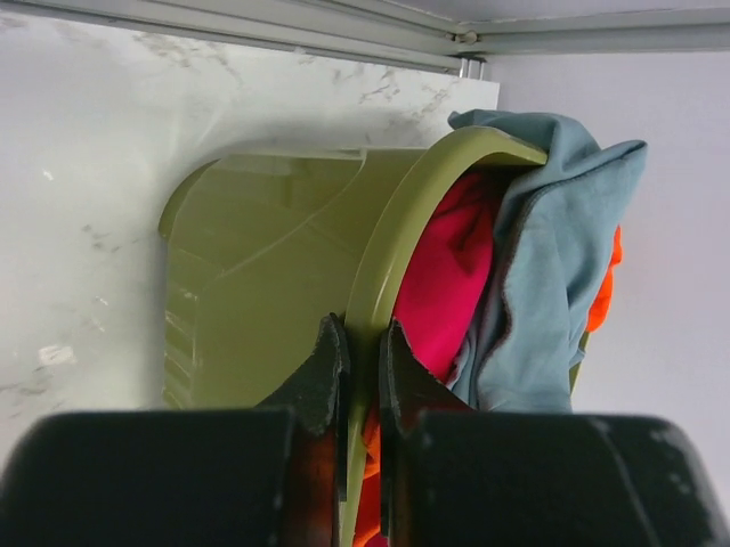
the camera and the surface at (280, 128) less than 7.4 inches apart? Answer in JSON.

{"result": false}

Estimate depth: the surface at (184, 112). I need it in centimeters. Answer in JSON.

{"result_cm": 23.8}

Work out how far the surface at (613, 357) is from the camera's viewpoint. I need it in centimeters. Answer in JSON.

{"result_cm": 52.6}

